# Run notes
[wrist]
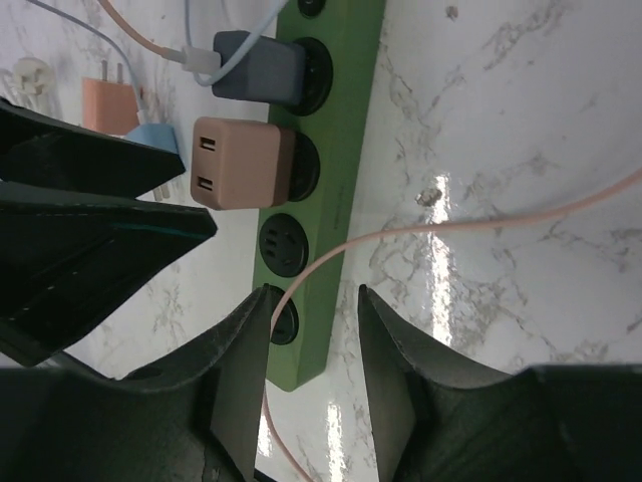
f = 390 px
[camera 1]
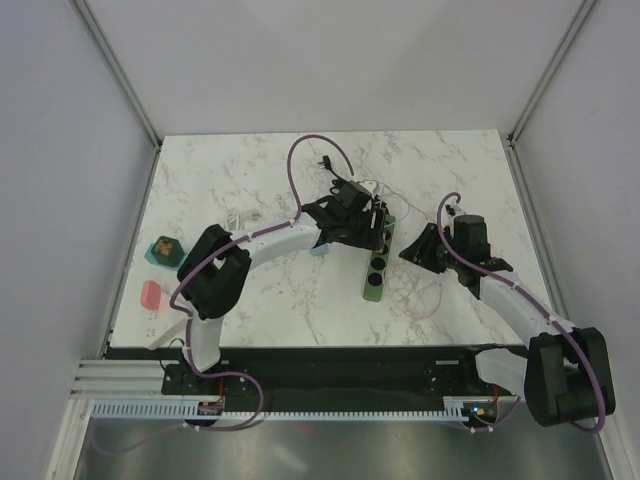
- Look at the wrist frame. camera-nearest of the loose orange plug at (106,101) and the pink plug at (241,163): The pink plug
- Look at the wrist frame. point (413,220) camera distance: 203 mm
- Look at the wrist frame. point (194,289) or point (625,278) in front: Point (625,278)
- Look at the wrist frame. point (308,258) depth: 215 mm
